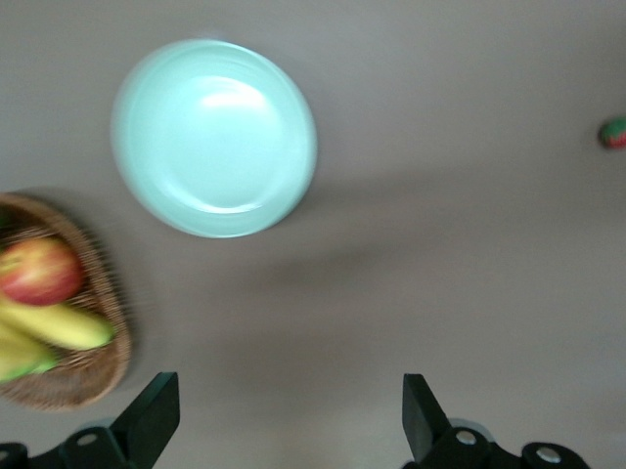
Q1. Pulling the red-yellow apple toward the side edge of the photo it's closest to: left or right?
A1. Left.

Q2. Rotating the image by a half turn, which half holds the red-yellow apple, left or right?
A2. Right.

